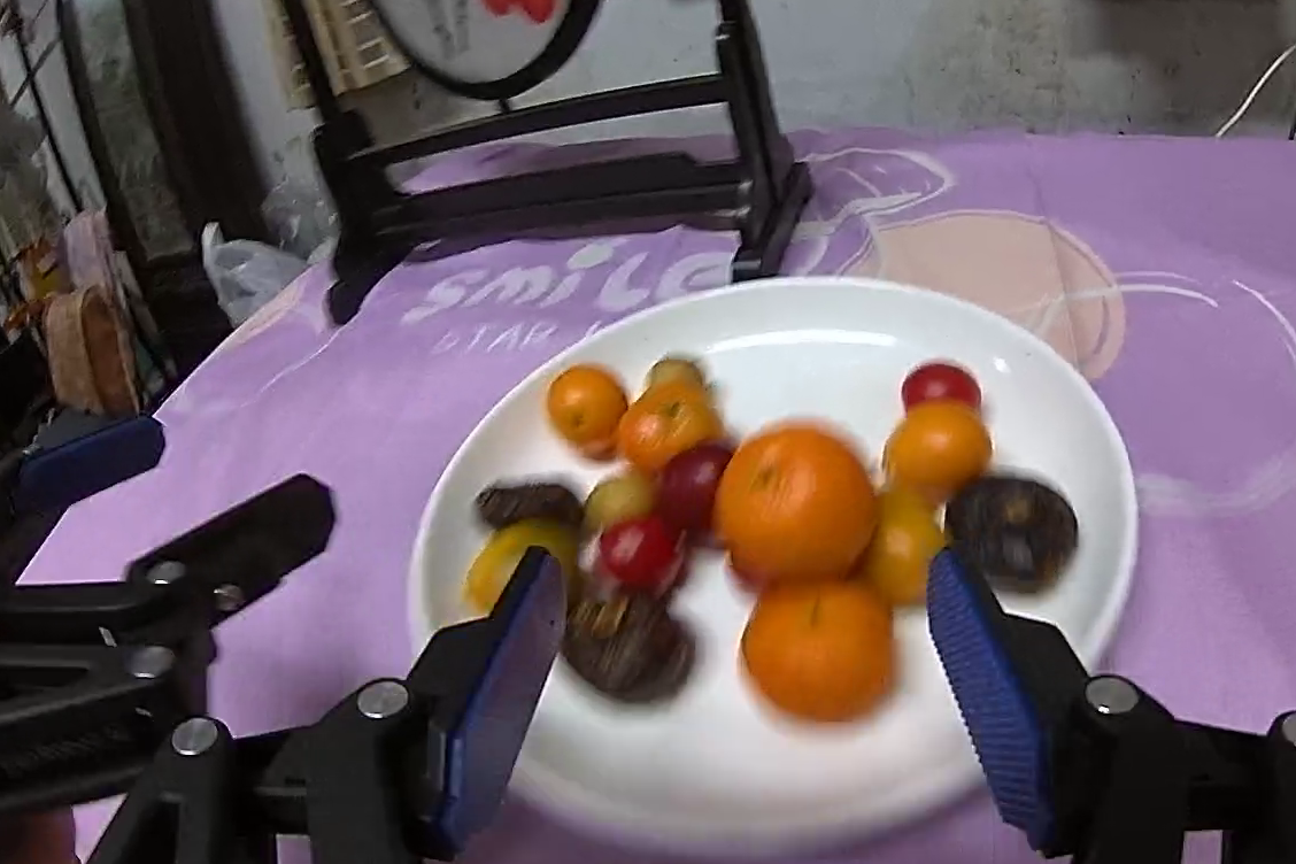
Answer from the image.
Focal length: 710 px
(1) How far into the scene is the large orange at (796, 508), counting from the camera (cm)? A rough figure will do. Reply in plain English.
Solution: From the lens, the large orange at (796, 508) is about 18cm away.
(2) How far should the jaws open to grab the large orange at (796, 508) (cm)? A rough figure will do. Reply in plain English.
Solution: From the image, the width of the large orange at (796, 508) is estimated at 5cm.
